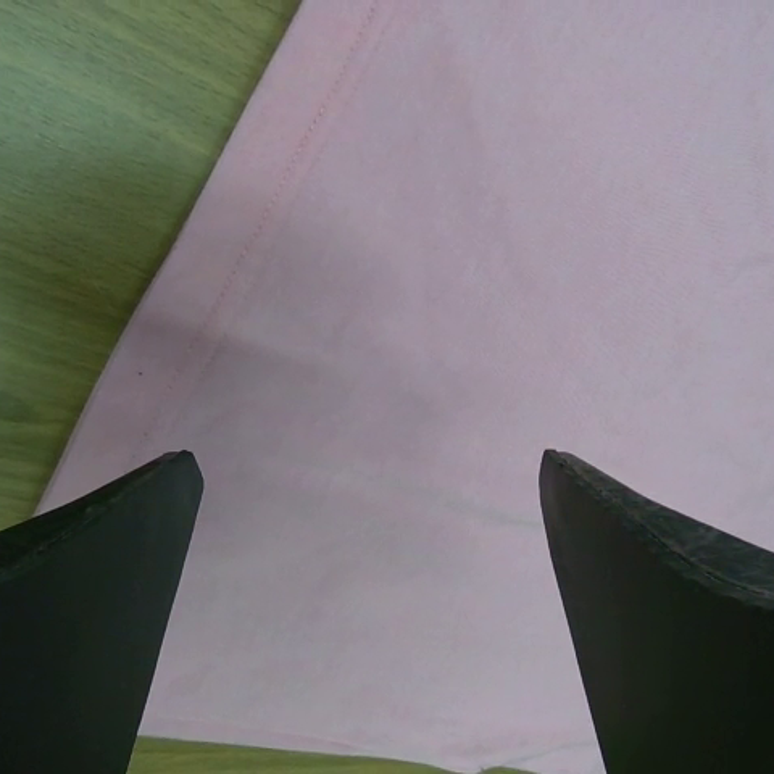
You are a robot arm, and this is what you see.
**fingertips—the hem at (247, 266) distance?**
Something like 0.070m.

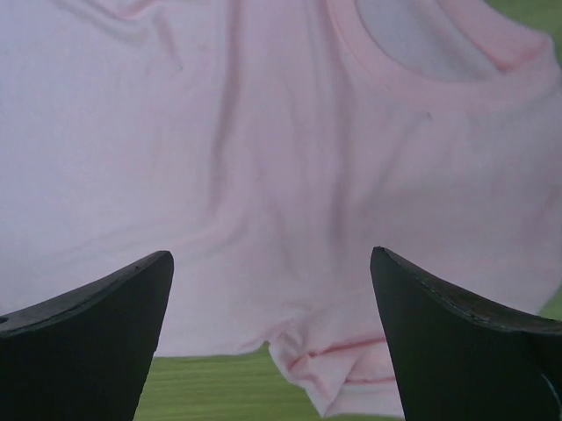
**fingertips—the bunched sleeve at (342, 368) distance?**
Something like 0.174m.

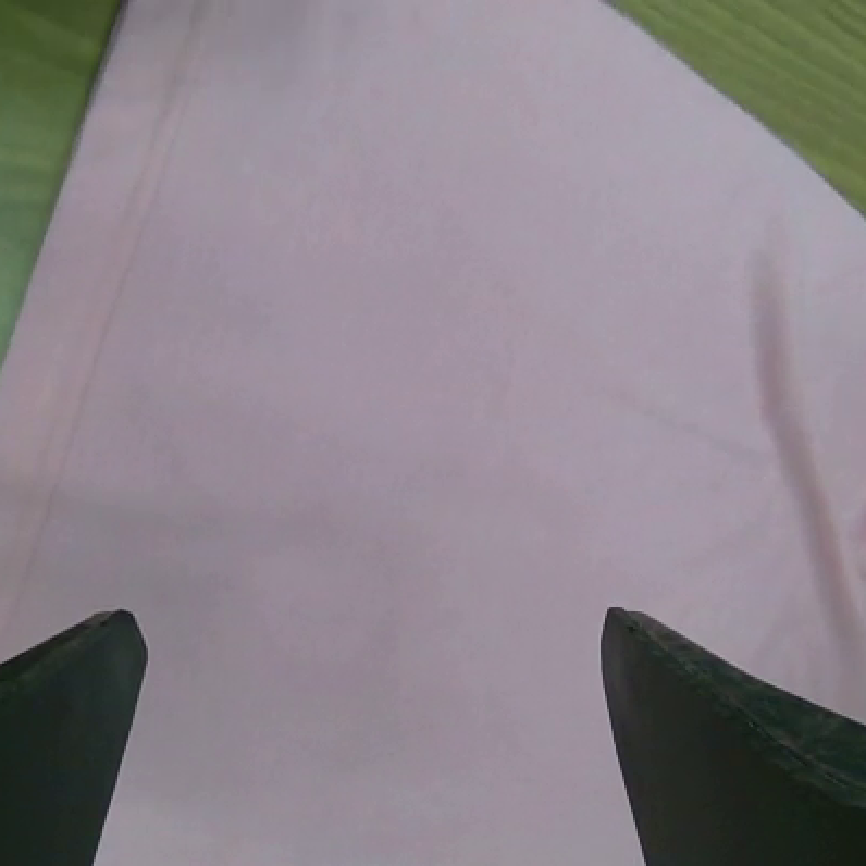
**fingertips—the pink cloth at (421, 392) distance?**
Something like 0.140m.

